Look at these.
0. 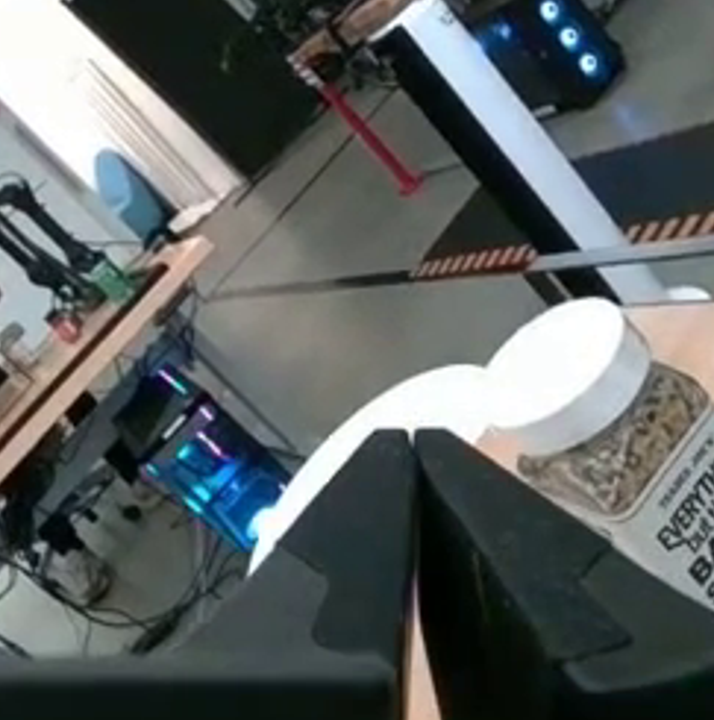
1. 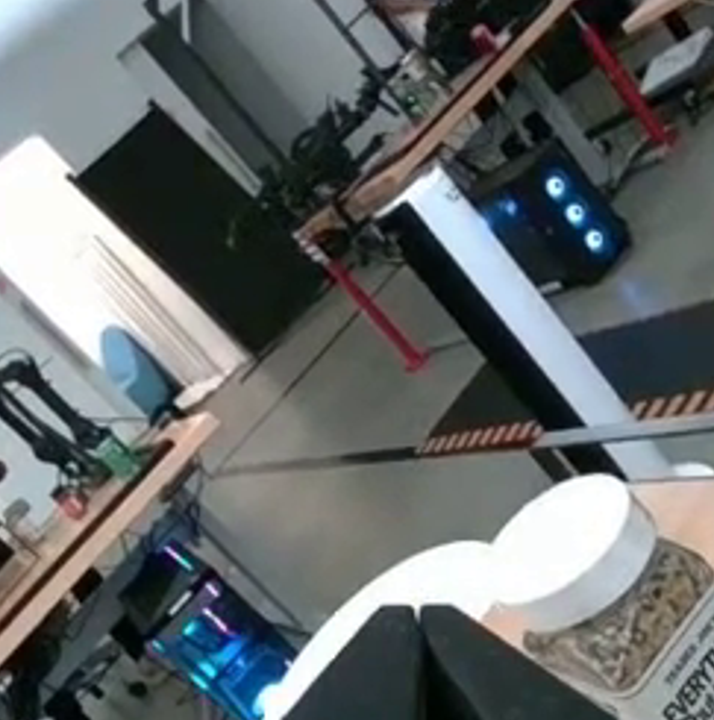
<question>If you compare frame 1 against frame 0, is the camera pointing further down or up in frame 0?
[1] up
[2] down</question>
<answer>2</answer>
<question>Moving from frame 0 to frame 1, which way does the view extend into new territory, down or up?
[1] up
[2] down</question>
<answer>1</answer>
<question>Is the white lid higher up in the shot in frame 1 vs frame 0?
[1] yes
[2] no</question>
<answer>2</answer>
